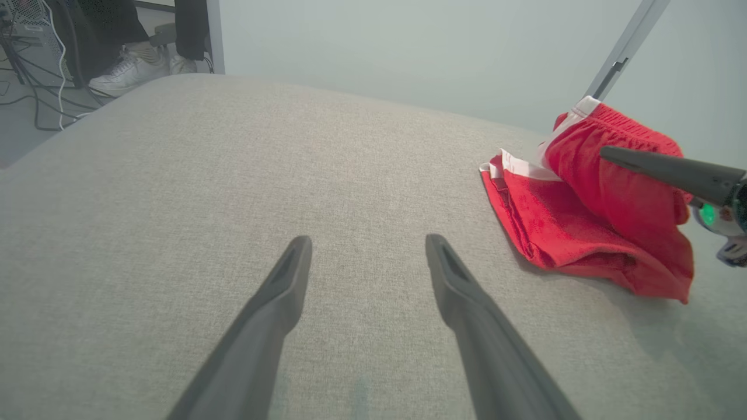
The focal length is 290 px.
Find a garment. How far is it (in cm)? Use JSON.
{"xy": [560, 227], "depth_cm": 25.4}
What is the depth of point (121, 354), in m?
0.143
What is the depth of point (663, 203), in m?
0.202
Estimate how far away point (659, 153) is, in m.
0.192
